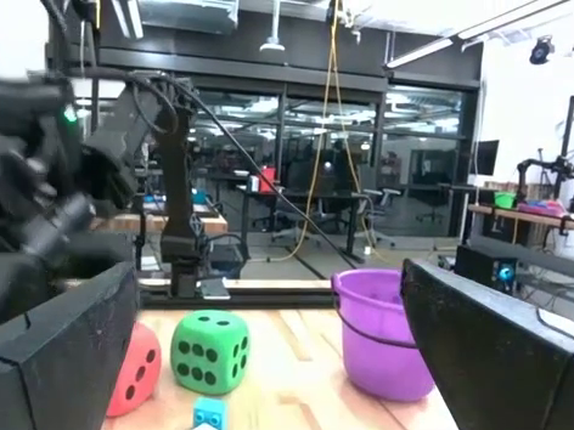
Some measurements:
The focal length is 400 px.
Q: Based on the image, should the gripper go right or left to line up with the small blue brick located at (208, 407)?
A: left
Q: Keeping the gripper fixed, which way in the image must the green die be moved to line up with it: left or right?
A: right
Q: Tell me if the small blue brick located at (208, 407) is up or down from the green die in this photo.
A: down
